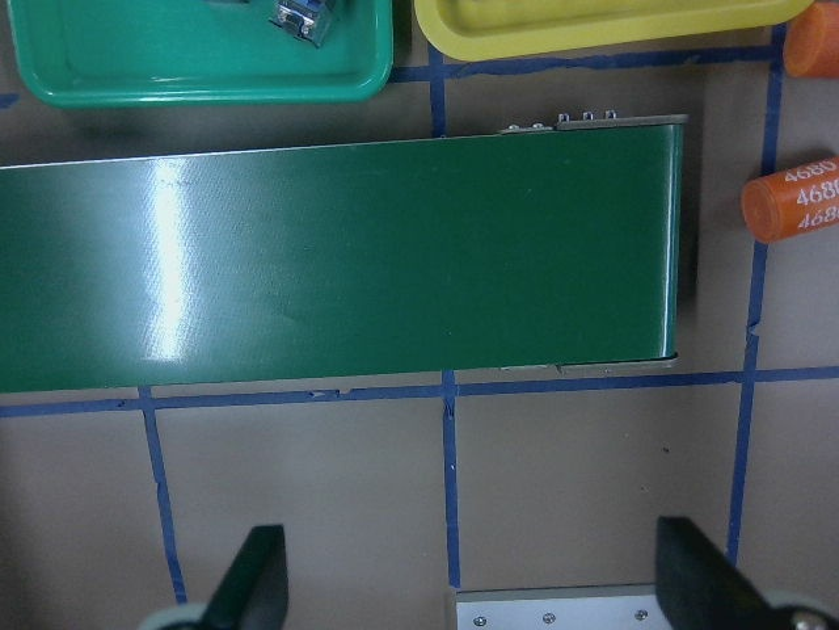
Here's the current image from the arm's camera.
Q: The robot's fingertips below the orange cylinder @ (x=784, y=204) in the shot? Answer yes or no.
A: Yes.
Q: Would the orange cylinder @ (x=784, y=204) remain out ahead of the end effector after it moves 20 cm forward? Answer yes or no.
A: Yes.
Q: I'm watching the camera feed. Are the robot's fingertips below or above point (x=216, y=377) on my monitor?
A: Below.
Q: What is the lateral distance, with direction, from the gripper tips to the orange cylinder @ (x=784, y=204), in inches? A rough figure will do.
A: 9 to the right
